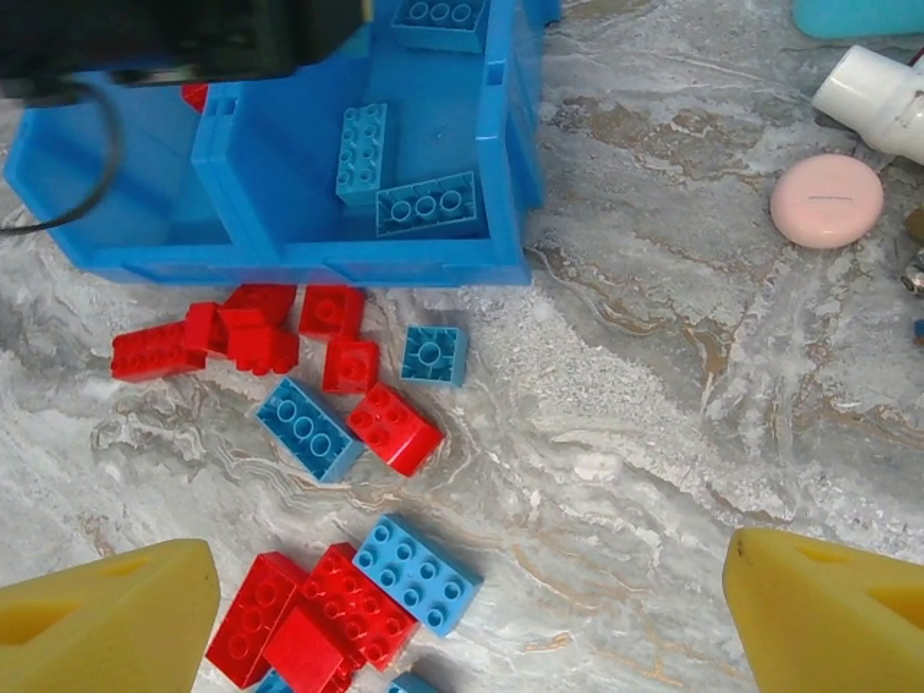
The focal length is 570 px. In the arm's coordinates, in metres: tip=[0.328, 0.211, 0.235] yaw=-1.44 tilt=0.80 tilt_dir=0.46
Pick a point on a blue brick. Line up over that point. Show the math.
Blue brick: at (409, 566)
Spot straight below the gripper: (602, 535)
Offset right in the image ≈ -0.099 m
Offset up in the image ≈ -0.014 m
Image right, in the arm's axes = (cos(yaw), sin(yaw)) = (cos(-1.44), sin(-1.44)) = (0.130, -0.991)
Image up, in the arm's axes = (-sin(yaw), cos(yaw)) = (0.991, 0.130)
Move = offset right × image right + offset up × image up = -0.099 × (0.130, -0.991) + (-0.014) × (0.991, 0.130) = (-0.027, 0.096) m
New position = tip + move = (0.328, 0.211) + (-0.027, 0.096) = (0.301, 0.307) m
Distance to move = √((-0.027)² + 0.096²) = 0.100 m
Already lined up (within 0.02 m)? 0.100 ≥ 0.02, so no
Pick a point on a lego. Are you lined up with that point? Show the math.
Lego: at (383, 419)
Spot straight below the gripper: (602, 535)
Offset right in the image ≈ -0.114 m
Offset up in the image ≈ 0.065 m
Image right, in the arm's axes = (cos(yaw), sin(yaw)) = (cos(-1.44), sin(-1.44)) = (0.130, -0.991)
Image up, in the arm's axes = (-sin(yaw), cos(yaw)) = (0.991, 0.130)
Move = offset right × image right + offset up × image up = -0.114 × (0.130, -0.991) + 0.065 × (0.991, 0.130) = (0.050, 0.121) m
New position = tip + move = (0.328, 0.211) + (0.050, 0.121) = (0.378, 0.332) m
Distance to move = √(0.050² + 0.121²) = 0.131 m
Lined up (within 0.02 m)? 0.131 ≥ 0.02, so no
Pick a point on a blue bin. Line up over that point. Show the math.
Blue bin: at (223, 198)
Spot straight below the gripper: (602, 535)
Offset right in the image ≈ -0.171 m
Offset up in the image ≈ 0.173 m
Image right, in the arm's axes = (cos(yaw), sin(yaw)) = (cos(-1.44), sin(-1.44)) = (0.130, -0.991)
Image up, in the arm's axes = (-sin(yaw), cos(yaw)) = (0.991, 0.130)
Move = offset right × image right + offset up × image up = -0.171 × (0.130, -0.991) + 0.173 × (0.991, 0.130) = (0.149, 0.192) m
New position = tip + move = (0.328, 0.211) + (0.149, 0.192) = (0.477, 0.403) m
Distance to move = √(0.149² + 0.192²) = 0.243 m
Already lined up (within 0.02 m)? 0.243 ≥ 0.02, so no
